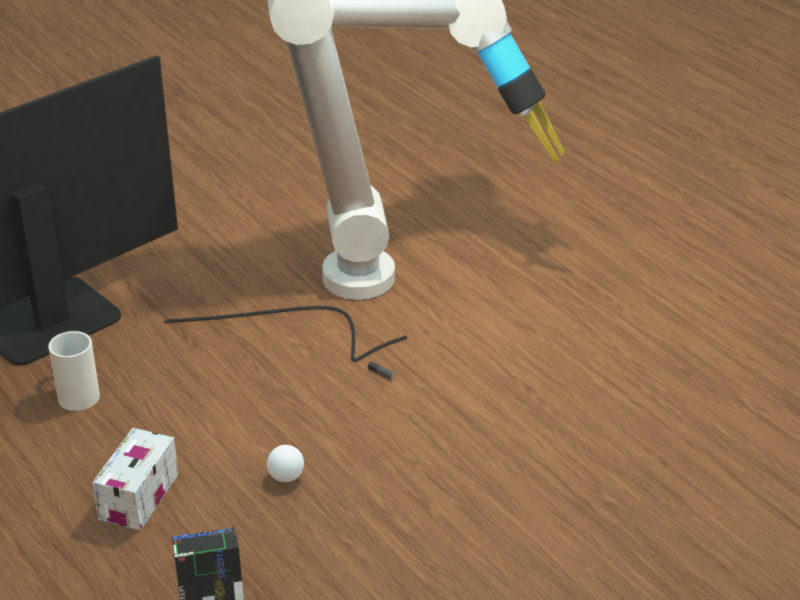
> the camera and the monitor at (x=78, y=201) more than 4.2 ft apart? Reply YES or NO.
YES.
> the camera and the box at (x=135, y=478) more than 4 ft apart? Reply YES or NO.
YES.
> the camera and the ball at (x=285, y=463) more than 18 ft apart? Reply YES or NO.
NO.
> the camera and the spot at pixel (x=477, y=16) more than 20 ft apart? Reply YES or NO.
NO.
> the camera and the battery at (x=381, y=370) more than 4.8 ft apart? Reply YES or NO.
YES.
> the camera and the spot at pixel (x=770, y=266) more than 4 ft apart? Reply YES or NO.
YES.
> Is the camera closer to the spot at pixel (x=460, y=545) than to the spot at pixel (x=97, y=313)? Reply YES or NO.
YES.
